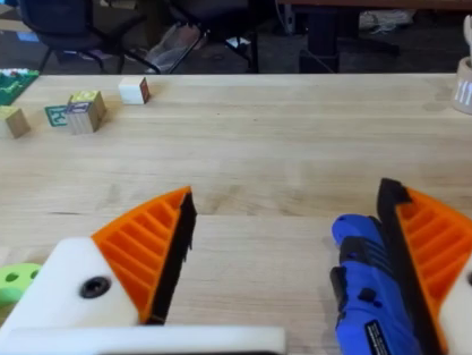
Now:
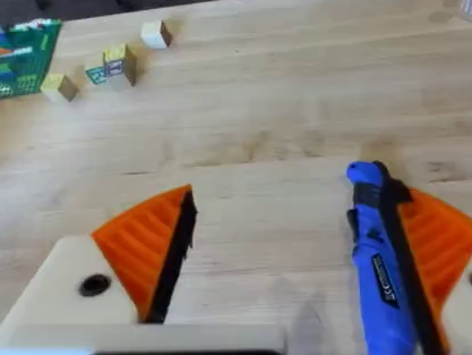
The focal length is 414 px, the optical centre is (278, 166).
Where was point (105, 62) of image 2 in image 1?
[70, 103]
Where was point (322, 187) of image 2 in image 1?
[299, 249]
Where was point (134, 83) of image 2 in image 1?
[96, 129]
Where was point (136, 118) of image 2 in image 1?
[87, 160]
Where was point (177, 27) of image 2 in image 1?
[158, 90]
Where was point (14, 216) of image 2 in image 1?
out of view
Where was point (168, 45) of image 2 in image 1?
[144, 102]
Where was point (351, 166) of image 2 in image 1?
[339, 219]
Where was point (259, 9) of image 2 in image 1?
[248, 85]
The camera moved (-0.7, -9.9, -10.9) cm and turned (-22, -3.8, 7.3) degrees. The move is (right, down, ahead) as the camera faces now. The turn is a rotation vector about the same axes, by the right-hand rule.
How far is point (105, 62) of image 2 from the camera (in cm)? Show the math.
In image 1: (70, 103)
Lens distortion: small
Without the rotation = (70, 103) rotated by (22, 3.8, -7.3) degrees = (61, -43)
Disparity in y = -43 − 62 = -105 px
Pixels from centre = -43 − 166 = -209 px
Depth = (focal length × move down − pixels from centre × move ahead) / disparity = (414 × (-9.9) − (-209) × (-10.9)) / (-105) = (-4098.6 − 2278.1) / (-105) = -6376.7 / (-105) = 60.7 cm
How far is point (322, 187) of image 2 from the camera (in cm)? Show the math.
In image 1: (299, 249)
Lens distortion: small
Without the rotation = (299, 249) rotated by (22, 3.8, -7.3) degrees = (327, 83)
Disparity in y = 83 − 187 = -104 px
Pixels from centre = 83 − 166 = -83 px
Depth = (focal length × move down − pixels from centre × move ahead) / disparity = (414 × (-9.9) − (-83) × (-10.9)) / (-104) = (-4098.6 − 904.7) / (-104) = -5003.3 / (-104) = 48.1 cm
